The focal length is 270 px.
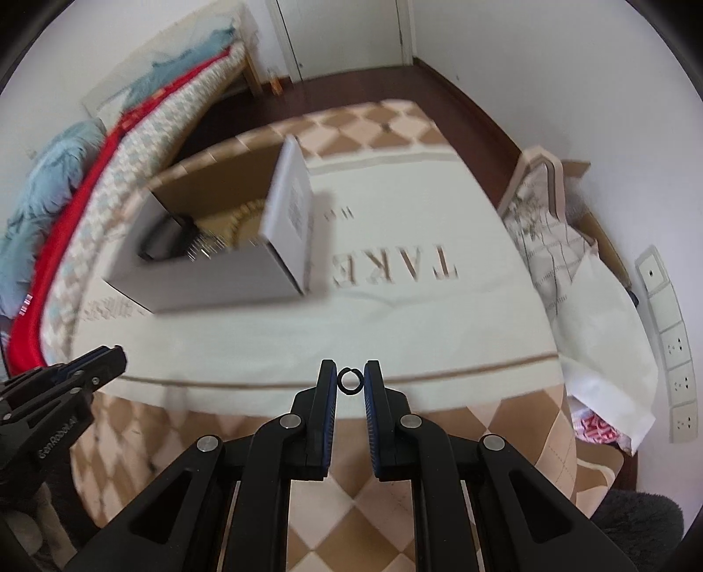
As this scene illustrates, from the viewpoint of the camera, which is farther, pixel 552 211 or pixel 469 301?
pixel 552 211

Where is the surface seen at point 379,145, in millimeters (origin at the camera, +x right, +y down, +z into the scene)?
(34, -179, 279)

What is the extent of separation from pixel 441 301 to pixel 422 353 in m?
0.041

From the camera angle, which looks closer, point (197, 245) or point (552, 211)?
point (197, 245)

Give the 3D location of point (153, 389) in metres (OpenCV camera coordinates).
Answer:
(-0.181, 0.083, 0.191)

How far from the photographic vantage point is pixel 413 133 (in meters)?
0.284

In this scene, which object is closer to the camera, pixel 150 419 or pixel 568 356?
pixel 150 419

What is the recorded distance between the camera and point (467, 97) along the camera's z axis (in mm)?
983

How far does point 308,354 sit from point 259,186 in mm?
173

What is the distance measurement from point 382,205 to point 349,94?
152.4 cm

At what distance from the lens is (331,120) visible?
324mm

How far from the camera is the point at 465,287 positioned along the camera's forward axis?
0.624 ft

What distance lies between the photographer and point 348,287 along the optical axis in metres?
0.205

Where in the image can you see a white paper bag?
(601, 329)

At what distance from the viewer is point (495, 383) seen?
0.158 m

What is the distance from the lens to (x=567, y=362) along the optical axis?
37.0cm

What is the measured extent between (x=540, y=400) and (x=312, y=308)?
18.2 cm

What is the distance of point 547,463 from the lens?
0.123 m
